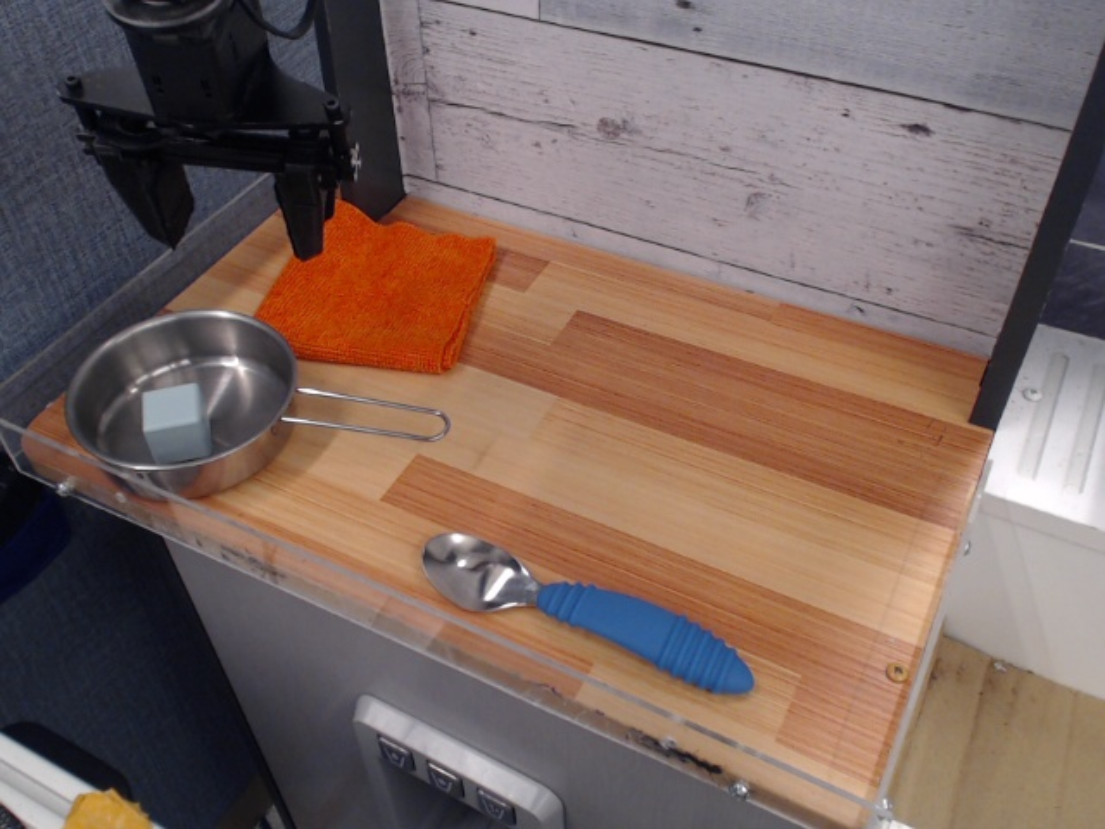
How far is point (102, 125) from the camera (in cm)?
36.7
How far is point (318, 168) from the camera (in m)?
0.370
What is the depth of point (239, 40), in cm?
34.9
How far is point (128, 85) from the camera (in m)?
0.363
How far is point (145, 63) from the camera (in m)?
0.335
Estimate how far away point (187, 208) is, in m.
0.417
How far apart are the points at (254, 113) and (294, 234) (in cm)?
5.0
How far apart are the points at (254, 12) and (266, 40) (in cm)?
1.5
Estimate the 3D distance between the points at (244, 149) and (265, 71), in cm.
2.8
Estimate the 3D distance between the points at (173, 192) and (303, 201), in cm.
6.3
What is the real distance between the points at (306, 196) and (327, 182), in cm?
1.3
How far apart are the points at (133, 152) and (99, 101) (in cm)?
2.0
